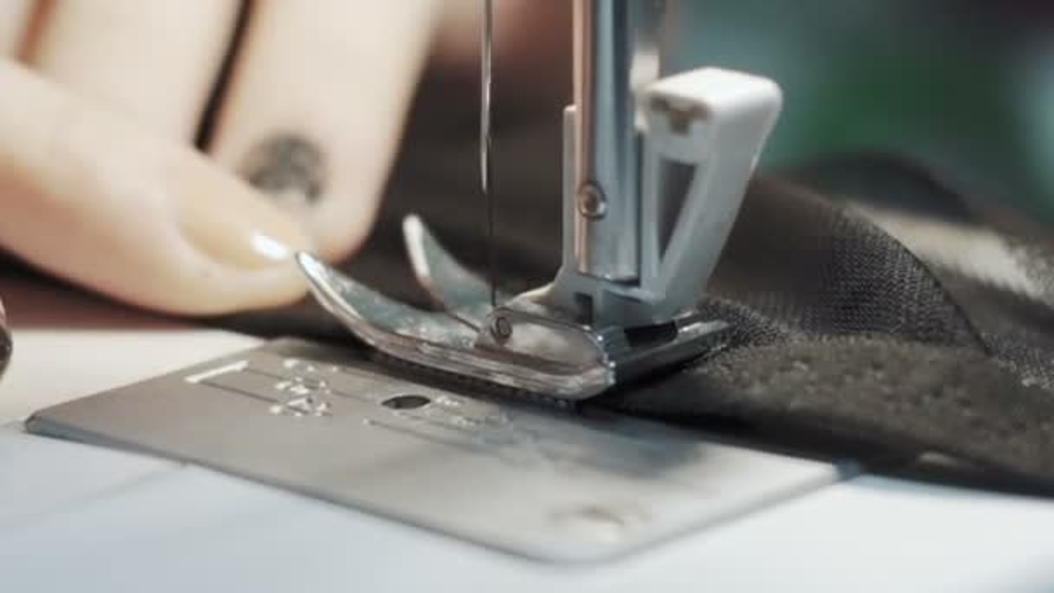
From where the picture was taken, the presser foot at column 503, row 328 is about 0.248 meters away.
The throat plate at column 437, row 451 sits 0.233 meters from the camera.
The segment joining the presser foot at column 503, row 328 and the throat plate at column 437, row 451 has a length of 0.019 meters.
